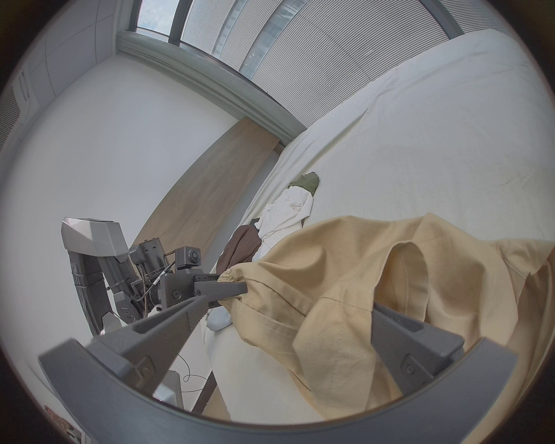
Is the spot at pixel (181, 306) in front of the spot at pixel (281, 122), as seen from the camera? Yes
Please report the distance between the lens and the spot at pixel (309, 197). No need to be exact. Approximately 382 mm
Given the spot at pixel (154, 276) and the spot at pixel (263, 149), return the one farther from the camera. The spot at pixel (263, 149)
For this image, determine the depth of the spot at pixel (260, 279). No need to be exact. Approximately 138 mm
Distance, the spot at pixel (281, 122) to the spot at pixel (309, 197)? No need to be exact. Approximately 1029 mm
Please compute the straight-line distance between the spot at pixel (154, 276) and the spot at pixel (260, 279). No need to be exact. Approximately 197 mm
